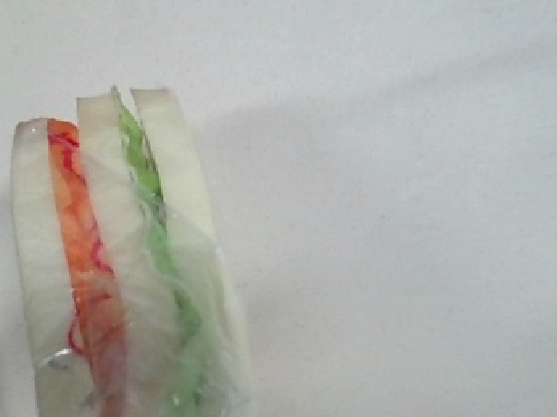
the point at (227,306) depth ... 14.2 cm
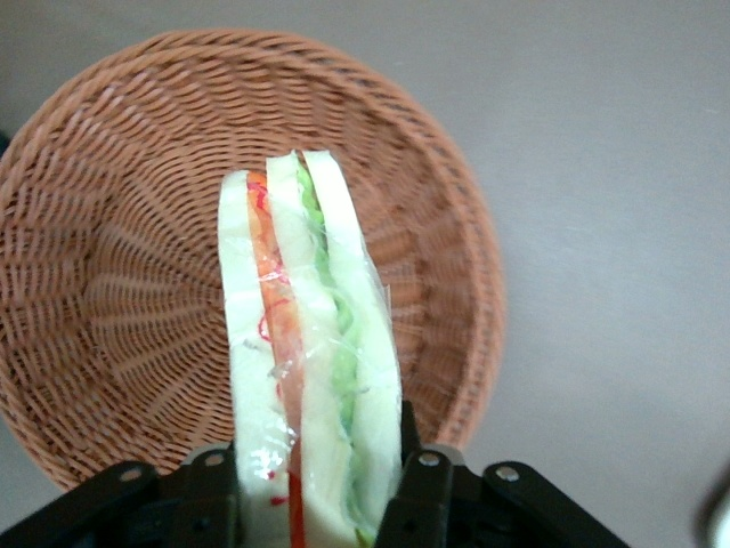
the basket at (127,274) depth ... 28.0 cm
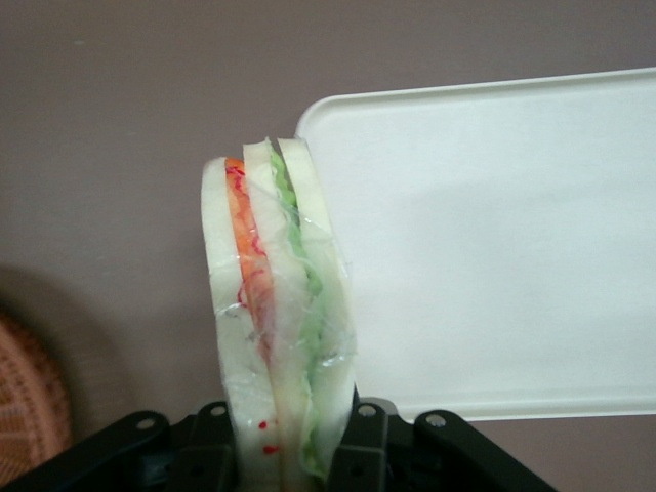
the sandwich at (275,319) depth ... 12.6 cm
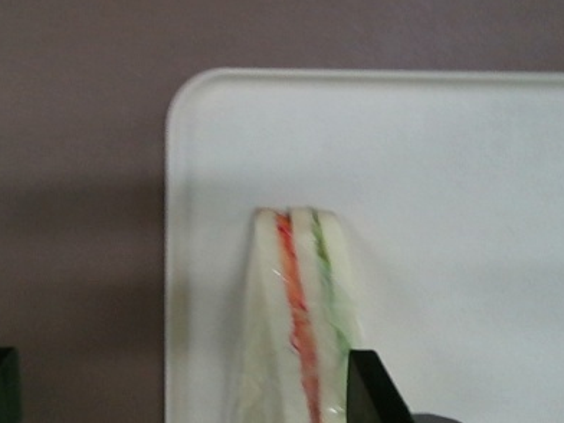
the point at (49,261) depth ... 33.6 cm
